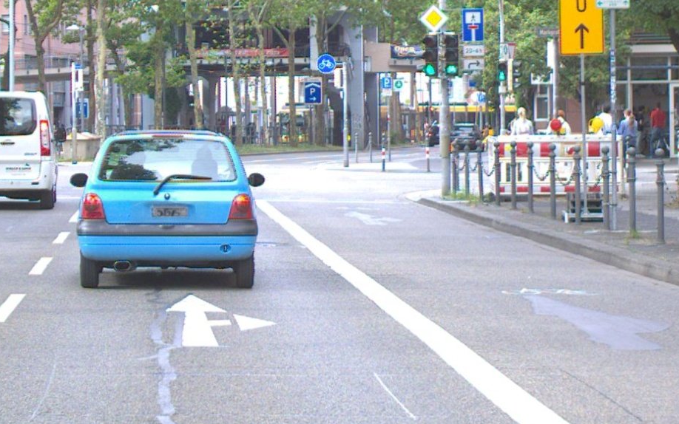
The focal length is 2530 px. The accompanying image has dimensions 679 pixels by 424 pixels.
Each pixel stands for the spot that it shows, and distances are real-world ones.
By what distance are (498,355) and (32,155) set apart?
25.7 metres

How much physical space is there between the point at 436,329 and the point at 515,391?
3891mm

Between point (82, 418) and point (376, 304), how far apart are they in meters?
7.39

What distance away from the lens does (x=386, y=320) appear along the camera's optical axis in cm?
1842

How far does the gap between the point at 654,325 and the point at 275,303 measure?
10.6ft

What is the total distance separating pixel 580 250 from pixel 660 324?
9409 millimetres

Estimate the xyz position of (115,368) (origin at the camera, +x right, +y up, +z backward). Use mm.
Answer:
(-1308, -911, -14793)

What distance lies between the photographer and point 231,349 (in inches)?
631

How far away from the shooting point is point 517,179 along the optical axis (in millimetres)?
42683

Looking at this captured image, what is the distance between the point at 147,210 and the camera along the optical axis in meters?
21.4

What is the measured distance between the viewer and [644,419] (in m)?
12.7

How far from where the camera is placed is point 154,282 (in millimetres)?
22079

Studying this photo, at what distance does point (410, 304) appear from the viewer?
19.5m

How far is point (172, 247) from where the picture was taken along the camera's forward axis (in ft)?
70.1

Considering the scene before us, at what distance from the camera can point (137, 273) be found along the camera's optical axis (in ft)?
75.7

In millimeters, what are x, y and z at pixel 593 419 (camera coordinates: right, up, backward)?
(1267, -1031, -12731)

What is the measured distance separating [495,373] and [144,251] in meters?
7.12

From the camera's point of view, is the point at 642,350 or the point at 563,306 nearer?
the point at 642,350

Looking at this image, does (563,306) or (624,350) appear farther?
(563,306)

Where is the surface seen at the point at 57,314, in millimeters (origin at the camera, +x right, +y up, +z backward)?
(-2055, -742, -18429)
